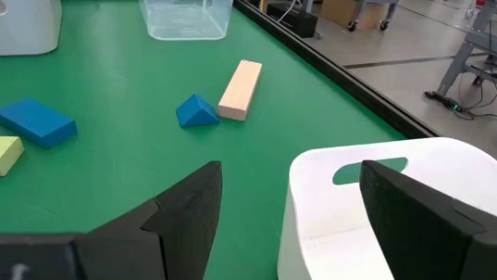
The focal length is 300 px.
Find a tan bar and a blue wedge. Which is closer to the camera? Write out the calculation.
Tan bar: pixel (241, 89), depth ≈ 34.0 cm
Blue wedge: pixel (196, 111), depth ≈ 28.8 cm
Depths: 28.8 < 34.0
Closer to the camera: blue wedge
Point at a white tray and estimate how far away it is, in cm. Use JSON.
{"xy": [332, 222], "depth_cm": 21.1}
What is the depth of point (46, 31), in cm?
34.8
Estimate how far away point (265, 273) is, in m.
0.191
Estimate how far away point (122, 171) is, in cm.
24.0
